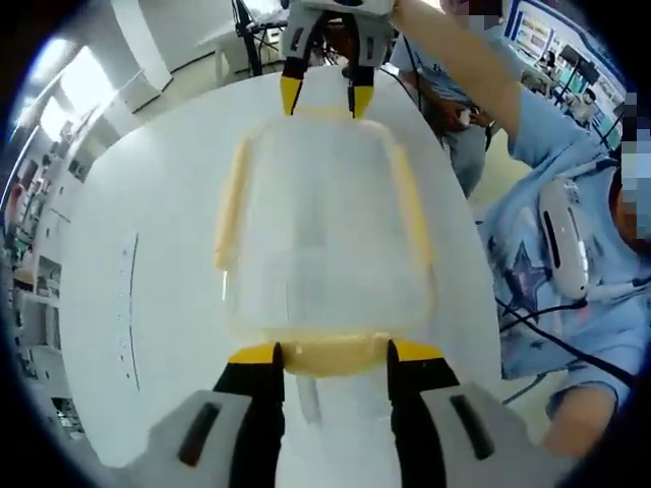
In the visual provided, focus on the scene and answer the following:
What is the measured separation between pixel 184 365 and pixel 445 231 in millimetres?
405

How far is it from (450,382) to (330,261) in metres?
0.152

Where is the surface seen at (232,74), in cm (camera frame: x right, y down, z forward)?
(-116.6, -197.8, 174.5)

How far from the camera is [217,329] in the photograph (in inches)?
8.99

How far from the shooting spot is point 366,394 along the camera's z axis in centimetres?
19.7

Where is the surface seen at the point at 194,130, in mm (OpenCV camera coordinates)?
(-314, -257, 370)

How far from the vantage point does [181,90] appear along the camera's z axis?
6.152ft

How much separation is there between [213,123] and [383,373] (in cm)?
54.8

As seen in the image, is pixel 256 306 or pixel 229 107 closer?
pixel 256 306

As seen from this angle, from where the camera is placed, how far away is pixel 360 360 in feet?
0.350

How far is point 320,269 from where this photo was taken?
0.198 metres

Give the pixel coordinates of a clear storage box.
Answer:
(320, 240)

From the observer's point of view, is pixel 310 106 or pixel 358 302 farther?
pixel 310 106

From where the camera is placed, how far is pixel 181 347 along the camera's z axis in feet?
0.717

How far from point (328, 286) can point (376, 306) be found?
0.162 feet

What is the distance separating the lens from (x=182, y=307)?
0.238 m

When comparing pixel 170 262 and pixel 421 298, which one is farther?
pixel 170 262

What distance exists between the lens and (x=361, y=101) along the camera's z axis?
7.19 inches

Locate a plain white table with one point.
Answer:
(132, 223)
